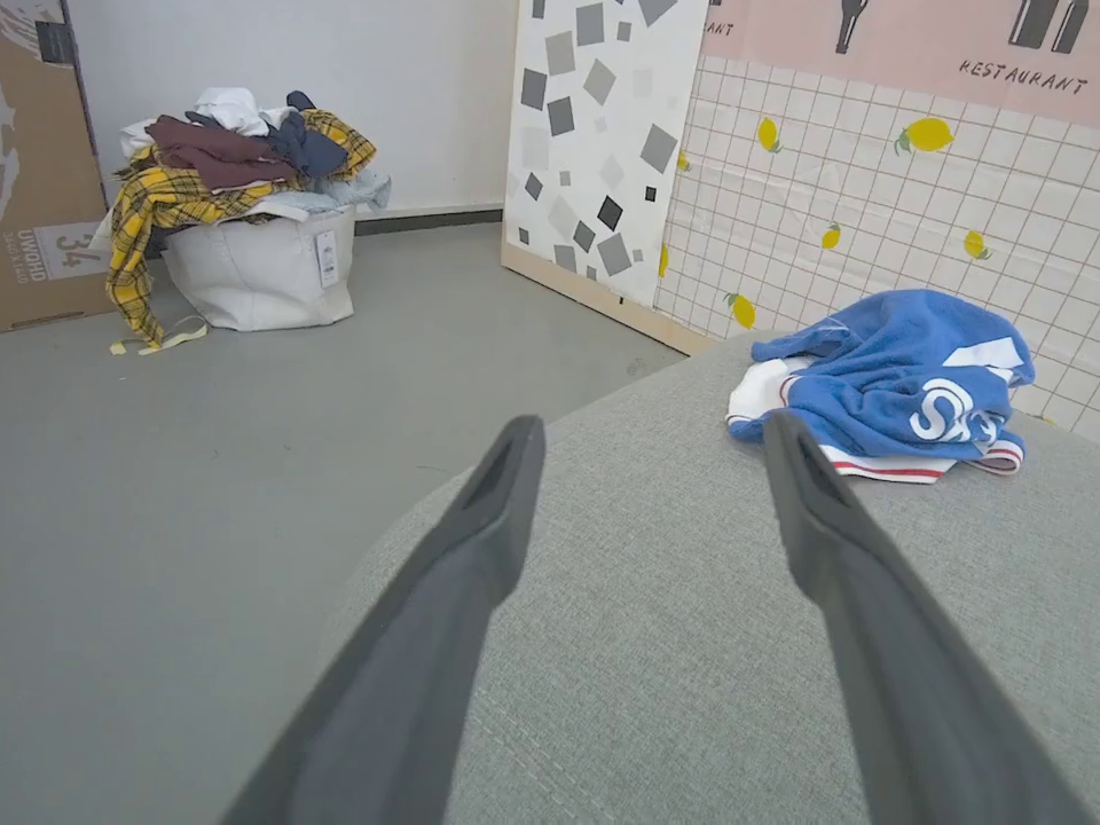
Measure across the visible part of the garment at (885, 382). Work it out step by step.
True span ≈ 18.1 cm
Edges: (751, 365), (1011, 399)
Apparent span = √((1011 − 751)² + (399 − 365)²) = 262 px
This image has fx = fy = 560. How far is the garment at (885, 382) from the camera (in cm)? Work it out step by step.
Distance from the camera = focal length × true span / apparent span = 560 × 18.1 / 262 = 38.7 cm
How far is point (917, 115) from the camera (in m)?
0.891
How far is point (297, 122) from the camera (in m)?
1.034
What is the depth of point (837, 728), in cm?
22.5
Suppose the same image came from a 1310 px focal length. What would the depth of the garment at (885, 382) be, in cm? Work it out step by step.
Distance from the camera = focal length × true span / apparent span = 1310 × 18.1 / 262 = 90.5 cm
